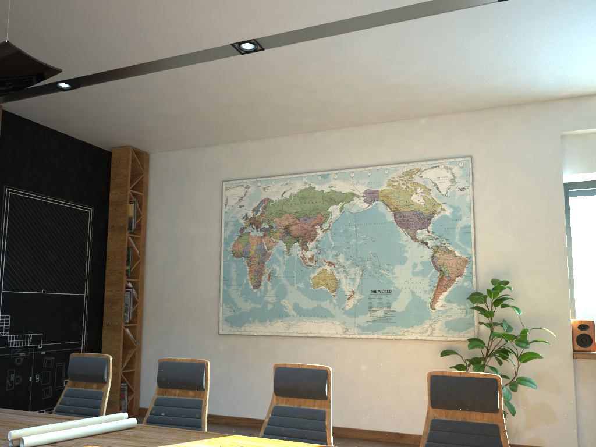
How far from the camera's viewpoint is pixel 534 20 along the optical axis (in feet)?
13.2

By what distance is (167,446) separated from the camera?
252 centimetres

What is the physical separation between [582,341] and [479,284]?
1139 millimetres

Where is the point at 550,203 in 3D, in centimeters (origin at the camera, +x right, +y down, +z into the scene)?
(267, -46, 544)

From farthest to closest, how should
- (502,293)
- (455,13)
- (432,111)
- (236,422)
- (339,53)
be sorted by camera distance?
1. (236,422)
2. (432,111)
3. (502,293)
4. (339,53)
5. (455,13)

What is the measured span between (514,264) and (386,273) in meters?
1.39

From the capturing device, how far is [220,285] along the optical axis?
685 centimetres

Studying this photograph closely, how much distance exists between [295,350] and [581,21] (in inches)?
175

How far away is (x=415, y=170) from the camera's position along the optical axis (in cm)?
601

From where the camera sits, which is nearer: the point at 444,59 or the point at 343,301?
the point at 444,59

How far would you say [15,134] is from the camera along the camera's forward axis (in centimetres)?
605

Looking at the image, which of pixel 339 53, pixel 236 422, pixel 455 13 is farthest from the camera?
pixel 236 422

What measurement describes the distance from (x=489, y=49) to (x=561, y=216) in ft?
6.53

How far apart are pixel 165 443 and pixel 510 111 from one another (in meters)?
5.00

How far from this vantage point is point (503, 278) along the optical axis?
553 centimetres

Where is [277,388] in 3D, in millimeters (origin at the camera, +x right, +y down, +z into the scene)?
(-130, 891, 3255)

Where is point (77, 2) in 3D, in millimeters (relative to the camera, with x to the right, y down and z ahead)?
(-1641, -1818, 3831)

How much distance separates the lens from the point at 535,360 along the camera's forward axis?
5326 millimetres

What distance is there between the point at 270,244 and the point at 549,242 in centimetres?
322

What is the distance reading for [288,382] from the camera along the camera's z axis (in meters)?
3.23

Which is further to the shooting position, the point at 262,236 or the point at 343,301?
the point at 262,236

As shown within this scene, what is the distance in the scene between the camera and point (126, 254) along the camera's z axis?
22.9 ft

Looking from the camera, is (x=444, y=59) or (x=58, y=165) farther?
(x=58, y=165)
